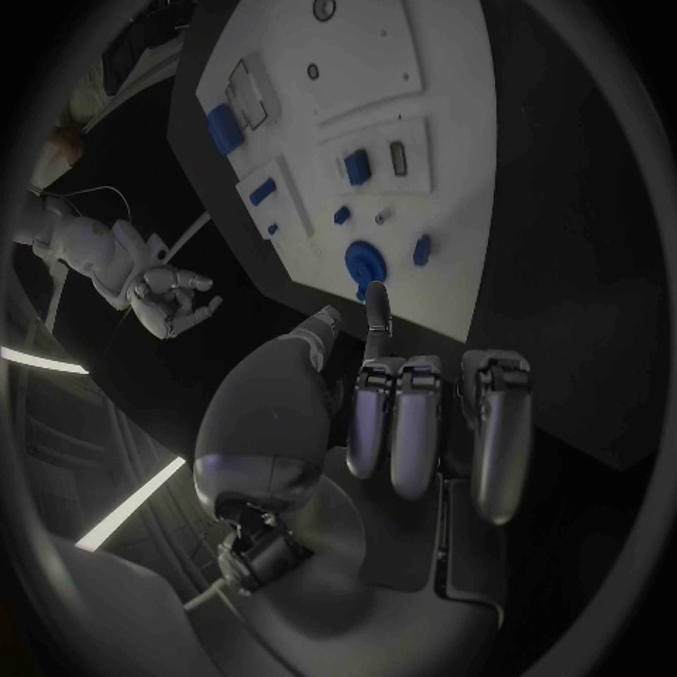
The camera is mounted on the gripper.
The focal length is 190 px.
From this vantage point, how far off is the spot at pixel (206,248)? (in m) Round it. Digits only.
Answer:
1.18
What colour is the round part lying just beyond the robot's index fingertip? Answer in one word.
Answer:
Blue
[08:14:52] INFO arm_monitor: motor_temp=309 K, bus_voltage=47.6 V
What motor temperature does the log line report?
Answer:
The log line reports a motor temperature of 309 K.
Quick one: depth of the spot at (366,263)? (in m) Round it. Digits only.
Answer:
0.24
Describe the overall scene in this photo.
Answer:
A dark, round fisheye view looks past a metallic robot hand with jointed fingers towards a pale work surface. Several small parts and flat panels are laid out on the surface. Another robot hand and arm can be seen off to the left, with bright strips of light below it.
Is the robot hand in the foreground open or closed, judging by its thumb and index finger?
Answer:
Open, with fingertips apart
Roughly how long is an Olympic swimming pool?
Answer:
50 metres
